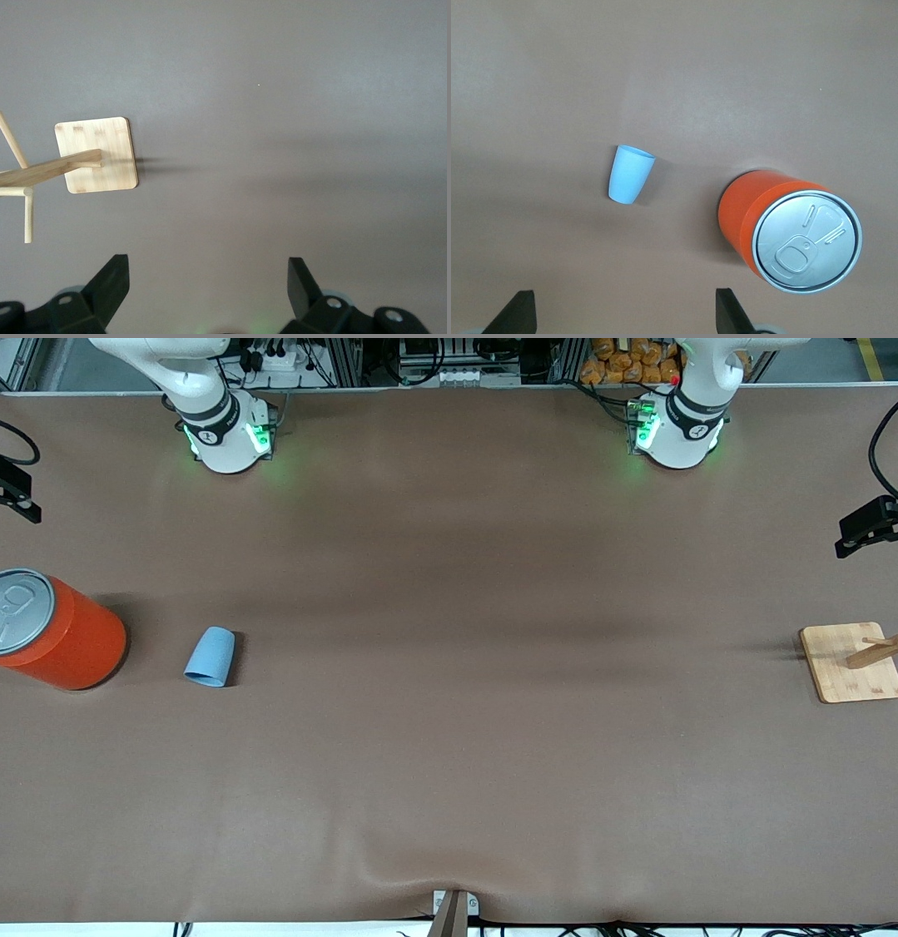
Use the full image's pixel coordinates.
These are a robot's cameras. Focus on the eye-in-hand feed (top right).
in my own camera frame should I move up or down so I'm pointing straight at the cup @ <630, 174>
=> Up
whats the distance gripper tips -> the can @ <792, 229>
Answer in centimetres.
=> 37.3 centimeters
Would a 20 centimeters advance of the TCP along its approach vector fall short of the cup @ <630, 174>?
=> Yes
